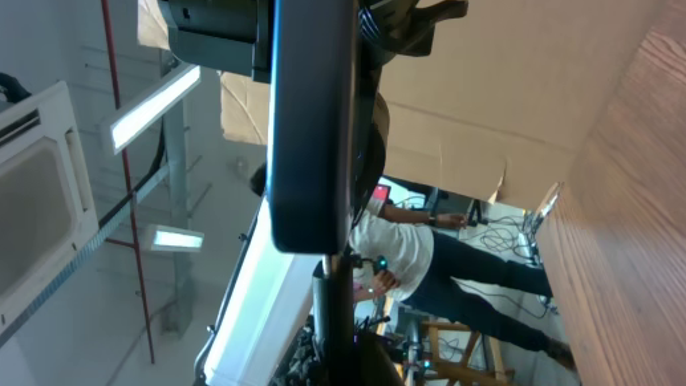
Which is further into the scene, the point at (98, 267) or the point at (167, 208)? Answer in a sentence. The point at (167, 208) is further away.
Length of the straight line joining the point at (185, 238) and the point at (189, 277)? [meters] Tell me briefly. Estimated: 1.54 metres.
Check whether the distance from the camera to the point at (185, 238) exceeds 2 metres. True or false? True.
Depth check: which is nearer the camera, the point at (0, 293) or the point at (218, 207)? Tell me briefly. The point at (0, 293), by the look of it.
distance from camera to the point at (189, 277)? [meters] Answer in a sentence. The point at (189, 277) sits about 5.20 metres away.
